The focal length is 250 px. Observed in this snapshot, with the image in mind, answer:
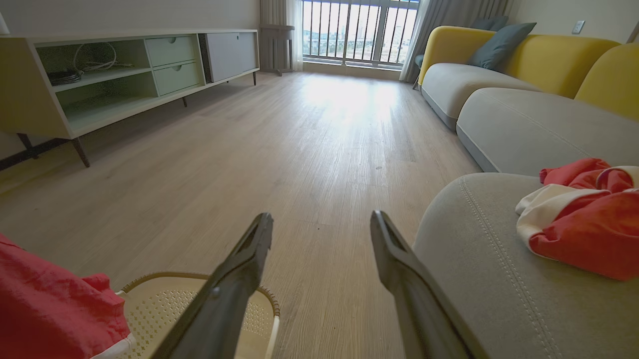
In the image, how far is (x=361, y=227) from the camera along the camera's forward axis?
2.729 feet

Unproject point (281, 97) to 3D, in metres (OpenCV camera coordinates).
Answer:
(-0.339, -0.744, 2.253)

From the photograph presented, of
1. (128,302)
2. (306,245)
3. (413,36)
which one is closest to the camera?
(128,302)

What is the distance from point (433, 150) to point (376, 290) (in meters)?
1.039

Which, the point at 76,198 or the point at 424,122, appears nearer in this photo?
the point at 76,198

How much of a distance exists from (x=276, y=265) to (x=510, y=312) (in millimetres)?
542

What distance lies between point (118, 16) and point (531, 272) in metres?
2.154

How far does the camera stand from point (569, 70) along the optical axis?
1.344 m

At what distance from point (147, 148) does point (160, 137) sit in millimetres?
151

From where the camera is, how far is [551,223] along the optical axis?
275mm

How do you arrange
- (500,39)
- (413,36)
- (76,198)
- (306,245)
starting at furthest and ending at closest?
(413,36)
(500,39)
(76,198)
(306,245)

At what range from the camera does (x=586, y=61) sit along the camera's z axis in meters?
1.278

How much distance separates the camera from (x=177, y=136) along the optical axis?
140.7 cm

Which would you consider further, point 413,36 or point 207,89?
point 413,36

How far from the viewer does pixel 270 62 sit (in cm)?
323.4

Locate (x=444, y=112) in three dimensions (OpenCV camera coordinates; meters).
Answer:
(0.883, -0.466, 1.723)

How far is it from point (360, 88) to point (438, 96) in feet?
3.542

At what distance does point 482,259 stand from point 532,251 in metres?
0.058

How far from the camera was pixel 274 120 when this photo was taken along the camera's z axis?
5.617 ft

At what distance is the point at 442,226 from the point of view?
446 millimetres

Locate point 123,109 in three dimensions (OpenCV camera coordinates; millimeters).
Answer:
(-973, -347, 1209)

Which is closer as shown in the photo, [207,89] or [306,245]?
[306,245]

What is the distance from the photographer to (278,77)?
10.266ft
